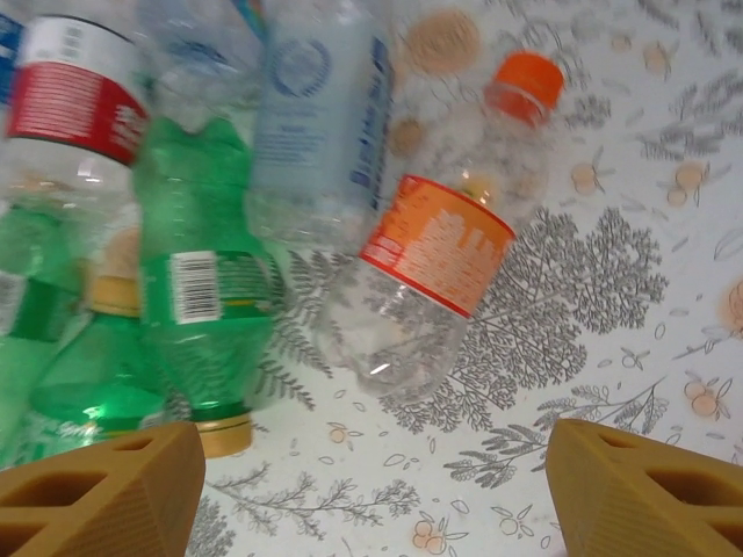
> If the goal is to get the green bottle located at (207, 319) farther from the photo's vertical midline, should I tap its left or right side?
Right.
> Suppose a robot must pull the green bottle located at (207, 319), not push it, so it lines up with the image centre. Which side of the green bottle located at (207, 319) should the gripper hold, right or left?
Right.
